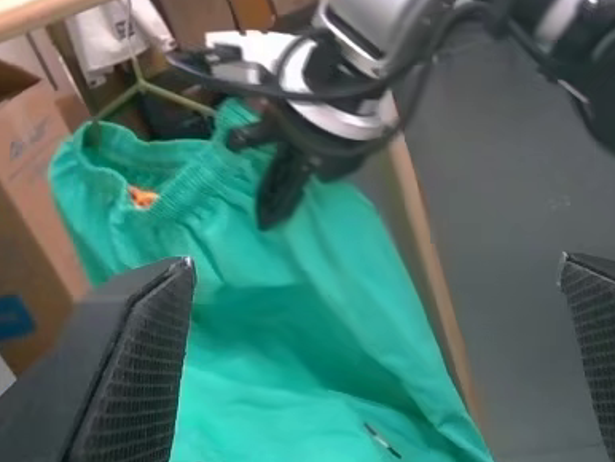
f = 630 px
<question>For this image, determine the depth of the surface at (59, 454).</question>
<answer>6.2 cm.</answer>
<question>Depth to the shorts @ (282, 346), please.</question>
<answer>44.9 cm.</answer>
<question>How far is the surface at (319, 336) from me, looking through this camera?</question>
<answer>43.5 cm.</answer>
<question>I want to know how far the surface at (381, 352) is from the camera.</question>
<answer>41.6 cm.</answer>
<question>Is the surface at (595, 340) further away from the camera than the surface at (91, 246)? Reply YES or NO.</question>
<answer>NO.</answer>
